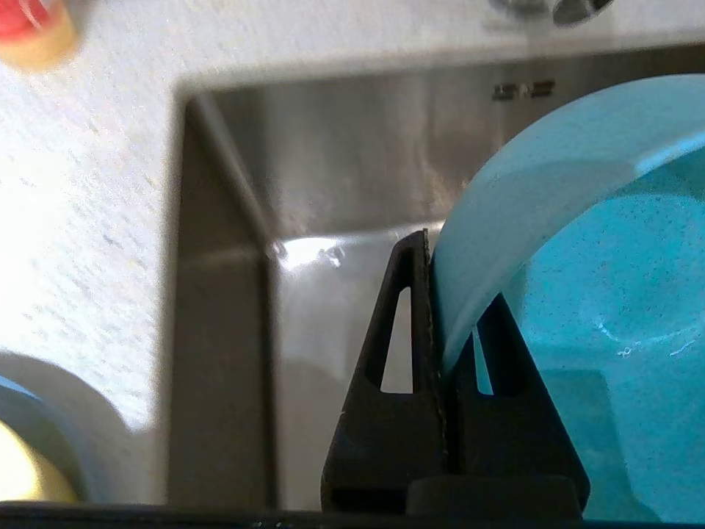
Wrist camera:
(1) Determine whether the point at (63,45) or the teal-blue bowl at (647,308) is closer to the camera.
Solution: The teal-blue bowl at (647,308), I think.
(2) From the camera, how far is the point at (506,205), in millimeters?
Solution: 88 mm or so.
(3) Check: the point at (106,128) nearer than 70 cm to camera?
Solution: Yes.
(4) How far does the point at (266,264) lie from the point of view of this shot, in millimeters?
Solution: I'd say 485 mm.
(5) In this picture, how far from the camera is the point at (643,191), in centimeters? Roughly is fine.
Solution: 13 cm, roughly.
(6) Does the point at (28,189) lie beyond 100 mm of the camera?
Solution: Yes.
